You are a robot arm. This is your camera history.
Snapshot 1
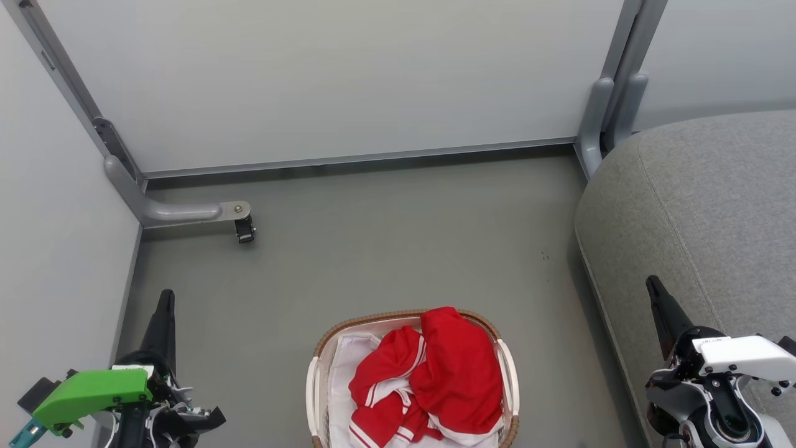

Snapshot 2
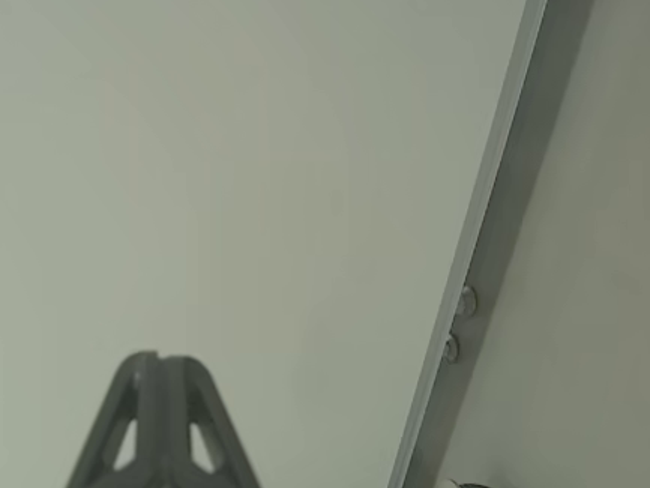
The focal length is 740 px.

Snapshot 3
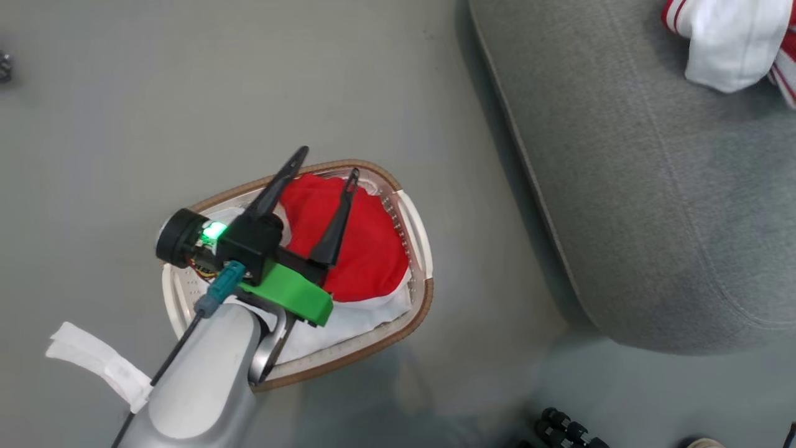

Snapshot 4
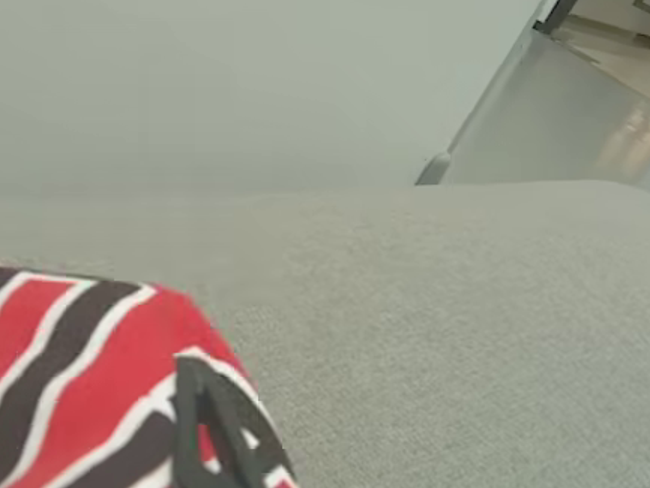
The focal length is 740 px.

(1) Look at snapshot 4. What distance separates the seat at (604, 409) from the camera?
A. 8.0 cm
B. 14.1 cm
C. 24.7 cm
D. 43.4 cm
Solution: D
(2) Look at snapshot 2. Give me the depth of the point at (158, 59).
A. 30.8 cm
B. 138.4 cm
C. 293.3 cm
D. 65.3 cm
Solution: D
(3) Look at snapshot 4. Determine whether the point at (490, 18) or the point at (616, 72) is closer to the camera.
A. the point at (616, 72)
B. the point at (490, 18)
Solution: B
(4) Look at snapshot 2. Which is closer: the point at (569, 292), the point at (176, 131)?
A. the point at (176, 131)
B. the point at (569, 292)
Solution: A
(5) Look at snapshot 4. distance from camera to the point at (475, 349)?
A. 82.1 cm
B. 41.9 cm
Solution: B
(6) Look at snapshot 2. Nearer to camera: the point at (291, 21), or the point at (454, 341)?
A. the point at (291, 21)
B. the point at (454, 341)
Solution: A
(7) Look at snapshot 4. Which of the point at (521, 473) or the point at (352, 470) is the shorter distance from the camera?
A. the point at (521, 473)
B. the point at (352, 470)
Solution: B
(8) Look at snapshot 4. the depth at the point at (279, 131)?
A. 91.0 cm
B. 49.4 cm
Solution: A
